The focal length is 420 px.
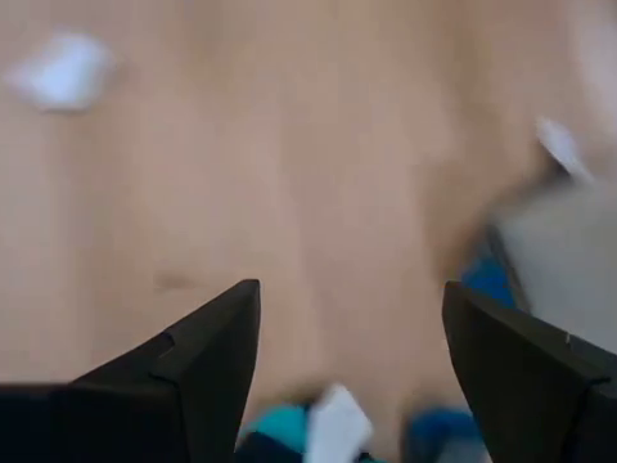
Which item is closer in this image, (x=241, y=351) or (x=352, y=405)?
(x=241, y=351)

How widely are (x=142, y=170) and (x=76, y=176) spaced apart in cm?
4.1

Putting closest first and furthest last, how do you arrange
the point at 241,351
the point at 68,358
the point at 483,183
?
the point at 241,351 → the point at 68,358 → the point at 483,183

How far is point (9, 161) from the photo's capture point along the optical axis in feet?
0.877

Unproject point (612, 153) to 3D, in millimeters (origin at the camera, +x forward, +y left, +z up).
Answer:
(361, -272, 69)

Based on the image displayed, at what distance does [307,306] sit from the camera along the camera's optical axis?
289 millimetres

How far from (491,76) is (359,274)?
20.9 centimetres

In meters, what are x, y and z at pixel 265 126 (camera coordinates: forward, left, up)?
(0.304, 0.031, 0.077)

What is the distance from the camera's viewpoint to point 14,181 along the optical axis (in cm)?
26.6

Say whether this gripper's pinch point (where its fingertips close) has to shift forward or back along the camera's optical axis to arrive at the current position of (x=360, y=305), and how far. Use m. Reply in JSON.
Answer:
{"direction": "forward", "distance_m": 0.187}

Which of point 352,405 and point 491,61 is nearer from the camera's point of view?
point 352,405

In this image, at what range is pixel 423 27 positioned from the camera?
1.126 feet

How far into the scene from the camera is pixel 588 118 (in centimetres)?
36.2

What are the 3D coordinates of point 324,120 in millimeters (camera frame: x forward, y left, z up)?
(313, -12, 84)

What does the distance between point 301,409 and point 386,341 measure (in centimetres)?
7.7

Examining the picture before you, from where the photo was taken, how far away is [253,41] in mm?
312

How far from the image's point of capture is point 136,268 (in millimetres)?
272

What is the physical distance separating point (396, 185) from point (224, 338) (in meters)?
0.261

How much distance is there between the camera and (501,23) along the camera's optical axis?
14.15 inches

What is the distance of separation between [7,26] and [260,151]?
0.615ft

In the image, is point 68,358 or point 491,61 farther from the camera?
point 491,61

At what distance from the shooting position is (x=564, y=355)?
64mm

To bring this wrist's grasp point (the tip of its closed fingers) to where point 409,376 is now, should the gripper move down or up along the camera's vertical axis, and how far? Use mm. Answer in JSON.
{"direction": "down", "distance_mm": 85}

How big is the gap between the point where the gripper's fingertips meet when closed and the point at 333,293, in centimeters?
18.7

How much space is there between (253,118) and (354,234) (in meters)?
0.112

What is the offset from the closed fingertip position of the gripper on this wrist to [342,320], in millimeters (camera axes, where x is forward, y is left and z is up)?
(183, -11, -44)

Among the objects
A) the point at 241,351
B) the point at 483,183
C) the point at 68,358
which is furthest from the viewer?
the point at 483,183
